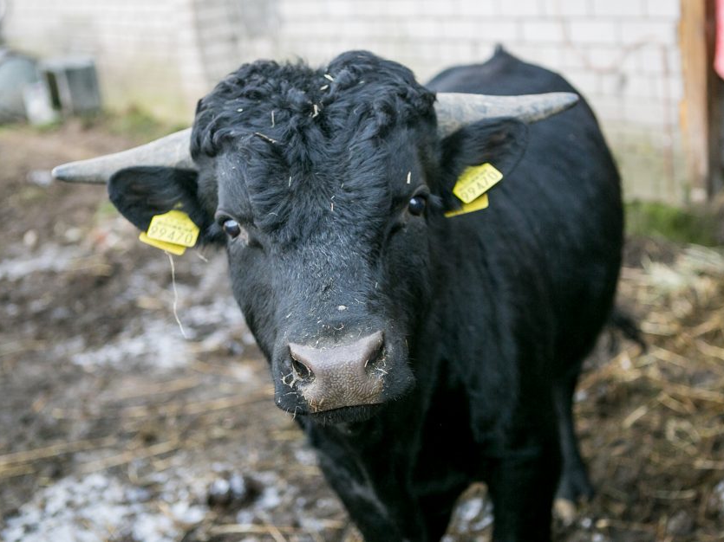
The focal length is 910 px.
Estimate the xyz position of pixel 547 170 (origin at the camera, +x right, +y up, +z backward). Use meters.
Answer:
(0.74, 0.40, -3.63)

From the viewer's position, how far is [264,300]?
2590mm

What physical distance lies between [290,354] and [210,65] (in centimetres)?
821

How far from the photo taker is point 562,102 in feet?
9.67

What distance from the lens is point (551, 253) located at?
3468 mm

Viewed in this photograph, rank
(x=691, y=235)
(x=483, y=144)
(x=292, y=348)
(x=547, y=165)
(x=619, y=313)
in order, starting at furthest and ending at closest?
1. (x=691, y=235)
2. (x=619, y=313)
3. (x=547, y=165)
4. (x=483, y=144)
5. (x=292, y=348)

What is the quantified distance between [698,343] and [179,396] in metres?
2.84

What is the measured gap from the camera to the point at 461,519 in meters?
3.83

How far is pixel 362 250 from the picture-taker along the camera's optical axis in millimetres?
2359

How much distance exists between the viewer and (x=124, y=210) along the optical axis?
288 cm

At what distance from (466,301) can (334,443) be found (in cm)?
64

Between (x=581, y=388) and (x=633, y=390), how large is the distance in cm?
27

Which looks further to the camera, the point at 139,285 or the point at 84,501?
the point at 139,285

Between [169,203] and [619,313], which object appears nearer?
[169,203]

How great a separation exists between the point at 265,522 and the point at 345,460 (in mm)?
1087

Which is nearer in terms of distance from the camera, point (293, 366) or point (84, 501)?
point (293, 366)

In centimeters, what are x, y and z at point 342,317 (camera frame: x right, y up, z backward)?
(-5, -11, -218)

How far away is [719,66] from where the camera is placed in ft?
13.8

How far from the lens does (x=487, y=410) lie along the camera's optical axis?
2863 millimetres

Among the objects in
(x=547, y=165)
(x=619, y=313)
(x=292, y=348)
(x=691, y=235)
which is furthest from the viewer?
(x=691, y=235)

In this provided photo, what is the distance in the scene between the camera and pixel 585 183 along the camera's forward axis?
381 centimetres

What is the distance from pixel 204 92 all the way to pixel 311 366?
8.24 m

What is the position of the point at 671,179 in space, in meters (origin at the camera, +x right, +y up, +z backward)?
(2.06, 0.61, -6.01)
